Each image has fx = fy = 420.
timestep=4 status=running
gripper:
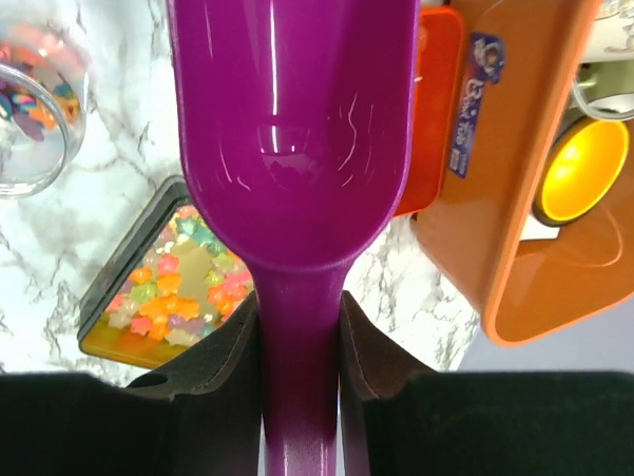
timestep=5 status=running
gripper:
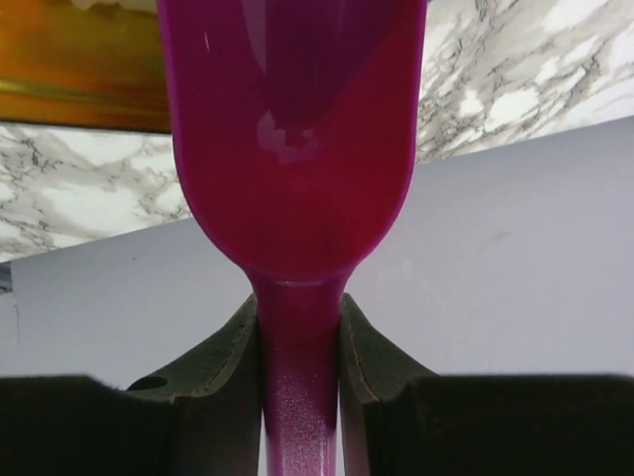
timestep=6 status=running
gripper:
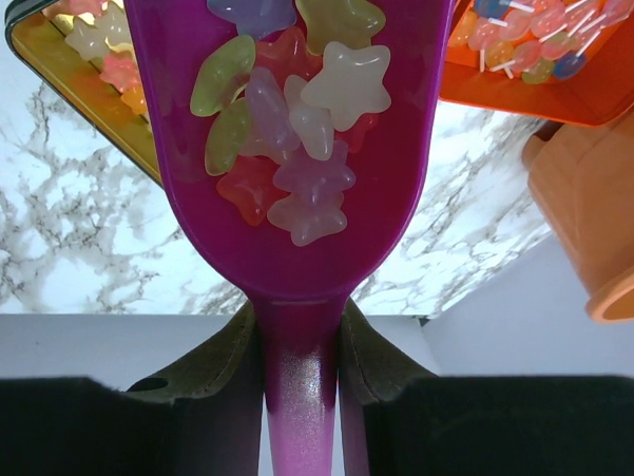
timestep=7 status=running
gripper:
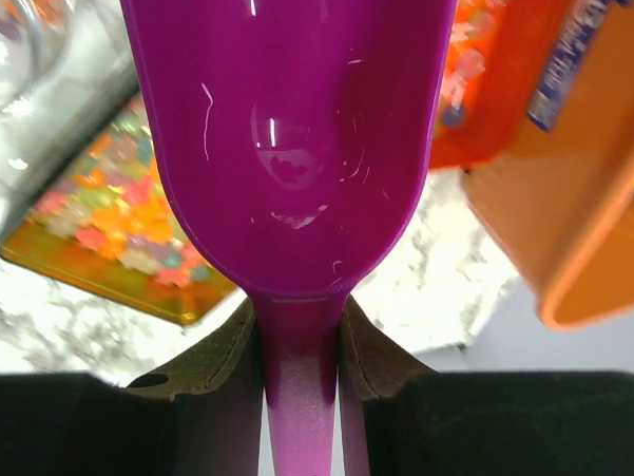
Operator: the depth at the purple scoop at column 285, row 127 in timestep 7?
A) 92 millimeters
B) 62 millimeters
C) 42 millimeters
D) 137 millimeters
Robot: A
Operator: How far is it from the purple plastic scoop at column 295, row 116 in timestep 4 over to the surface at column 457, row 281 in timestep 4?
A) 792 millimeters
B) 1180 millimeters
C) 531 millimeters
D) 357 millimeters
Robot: D
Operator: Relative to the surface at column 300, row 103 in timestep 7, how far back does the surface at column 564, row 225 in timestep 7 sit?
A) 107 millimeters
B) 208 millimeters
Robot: B
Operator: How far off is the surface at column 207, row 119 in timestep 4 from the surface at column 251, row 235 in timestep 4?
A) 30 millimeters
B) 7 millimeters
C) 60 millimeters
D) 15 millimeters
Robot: A
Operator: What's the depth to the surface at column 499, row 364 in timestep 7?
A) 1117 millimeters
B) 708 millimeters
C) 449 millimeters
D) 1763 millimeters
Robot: B
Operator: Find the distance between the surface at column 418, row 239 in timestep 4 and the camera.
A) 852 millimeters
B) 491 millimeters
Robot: B
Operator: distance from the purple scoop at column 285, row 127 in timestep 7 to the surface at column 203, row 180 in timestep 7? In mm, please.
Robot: 22 millimeters
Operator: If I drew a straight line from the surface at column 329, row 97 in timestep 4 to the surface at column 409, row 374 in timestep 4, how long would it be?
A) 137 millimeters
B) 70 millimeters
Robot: B
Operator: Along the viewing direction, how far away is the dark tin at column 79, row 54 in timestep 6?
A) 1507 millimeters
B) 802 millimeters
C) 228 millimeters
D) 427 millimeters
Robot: C
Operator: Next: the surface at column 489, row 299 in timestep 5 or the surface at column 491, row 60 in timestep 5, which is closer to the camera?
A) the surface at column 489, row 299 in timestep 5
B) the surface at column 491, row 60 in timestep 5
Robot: B
